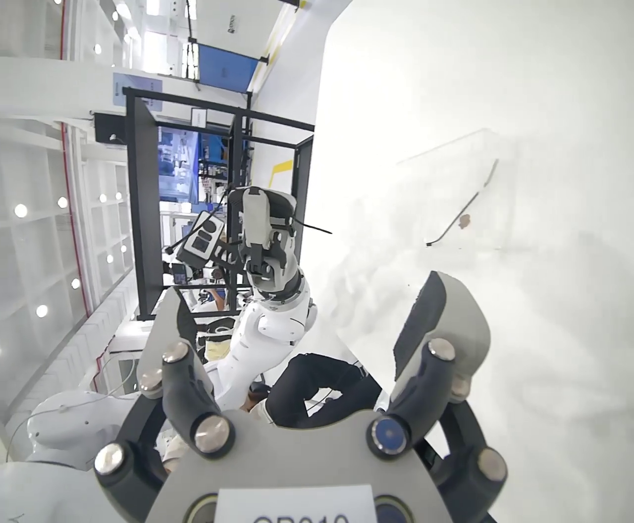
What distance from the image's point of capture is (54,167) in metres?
2.76

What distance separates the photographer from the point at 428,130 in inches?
10.44

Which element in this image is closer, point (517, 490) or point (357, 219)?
point (517, 490)

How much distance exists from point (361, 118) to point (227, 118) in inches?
127.82

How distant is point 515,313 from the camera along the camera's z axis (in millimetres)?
186

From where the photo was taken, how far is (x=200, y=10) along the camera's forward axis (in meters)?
2.04

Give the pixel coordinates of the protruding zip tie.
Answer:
(315, 228)

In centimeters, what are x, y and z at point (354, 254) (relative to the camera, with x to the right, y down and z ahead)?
(7.5, -0.7, 40.5)

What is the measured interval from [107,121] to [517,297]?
3.20 m

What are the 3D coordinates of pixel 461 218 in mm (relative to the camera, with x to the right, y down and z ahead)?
(151, -41, 230)

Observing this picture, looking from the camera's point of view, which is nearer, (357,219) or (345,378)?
(357,219)

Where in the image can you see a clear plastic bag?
[471,199]

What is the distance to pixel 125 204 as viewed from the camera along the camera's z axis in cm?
399.1

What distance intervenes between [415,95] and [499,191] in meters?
0.17

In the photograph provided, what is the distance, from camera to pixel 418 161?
10.99 inches

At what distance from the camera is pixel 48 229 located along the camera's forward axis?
2.72 metres

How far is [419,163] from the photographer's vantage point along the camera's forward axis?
27.9 cm

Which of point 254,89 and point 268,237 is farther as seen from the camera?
point 254,89

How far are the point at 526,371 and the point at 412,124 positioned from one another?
0.935 feet
